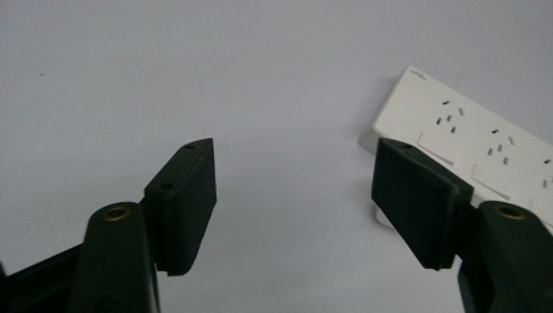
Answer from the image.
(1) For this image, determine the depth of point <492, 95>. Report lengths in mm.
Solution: 281mm or so.
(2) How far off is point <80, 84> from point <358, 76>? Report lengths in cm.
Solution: Straight line: 23.1cm.
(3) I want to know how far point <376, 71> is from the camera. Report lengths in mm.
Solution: The depth is 271mm.
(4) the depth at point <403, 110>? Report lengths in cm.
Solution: About 22.1cm from the camera.
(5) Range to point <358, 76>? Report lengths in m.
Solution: Estimated at 0.264m.
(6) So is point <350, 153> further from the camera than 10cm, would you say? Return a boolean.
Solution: true
